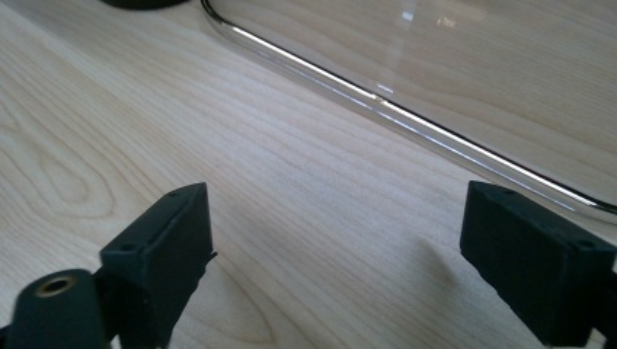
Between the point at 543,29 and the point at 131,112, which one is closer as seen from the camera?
the point at 131,112

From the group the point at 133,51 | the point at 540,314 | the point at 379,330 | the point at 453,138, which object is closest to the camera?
the point at 540,314

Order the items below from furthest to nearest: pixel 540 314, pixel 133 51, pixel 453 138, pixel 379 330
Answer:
1. pixel 133 51
2. pixel 453 138
3. pixel 379 330
4. pixel 540 314

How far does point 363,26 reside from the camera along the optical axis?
0.169 meters

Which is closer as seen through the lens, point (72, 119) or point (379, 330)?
point (379, 330)

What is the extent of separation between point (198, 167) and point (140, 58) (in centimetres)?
7.6

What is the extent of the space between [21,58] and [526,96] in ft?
0.825

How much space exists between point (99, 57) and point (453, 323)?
19.8 cm

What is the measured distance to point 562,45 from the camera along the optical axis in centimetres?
16.3

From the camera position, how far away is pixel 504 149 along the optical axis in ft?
0.441

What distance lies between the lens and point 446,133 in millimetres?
136

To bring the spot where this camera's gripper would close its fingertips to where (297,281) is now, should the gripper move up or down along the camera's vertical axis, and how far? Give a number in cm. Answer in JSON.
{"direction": "down", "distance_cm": 3.0}

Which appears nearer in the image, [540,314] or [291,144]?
[540,314]

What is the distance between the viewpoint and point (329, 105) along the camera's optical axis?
0.145 m

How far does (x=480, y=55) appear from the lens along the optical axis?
0.159 metres

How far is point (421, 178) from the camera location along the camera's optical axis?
0.418 feet

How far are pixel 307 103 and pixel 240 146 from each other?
3.7cm

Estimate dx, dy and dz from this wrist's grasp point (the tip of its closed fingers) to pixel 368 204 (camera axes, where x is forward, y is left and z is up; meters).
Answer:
(0.010, -0.015, -0.005)

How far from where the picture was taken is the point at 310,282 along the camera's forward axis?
0.109m

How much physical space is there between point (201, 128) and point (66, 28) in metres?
0.111

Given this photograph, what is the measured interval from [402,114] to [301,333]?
0.098 meters

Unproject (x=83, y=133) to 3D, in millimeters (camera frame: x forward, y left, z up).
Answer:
(139, 99, 18)

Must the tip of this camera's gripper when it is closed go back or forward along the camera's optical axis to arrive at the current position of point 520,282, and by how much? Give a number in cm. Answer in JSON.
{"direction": "back", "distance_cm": 4.2}

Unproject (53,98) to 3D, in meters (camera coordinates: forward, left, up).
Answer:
(0.149, 0.121, 0.036)

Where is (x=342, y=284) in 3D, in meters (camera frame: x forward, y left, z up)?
(0.109, -0.012, -0.038)

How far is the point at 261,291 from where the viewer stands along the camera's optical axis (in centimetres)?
10.7

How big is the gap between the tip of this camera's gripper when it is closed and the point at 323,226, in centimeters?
1.4
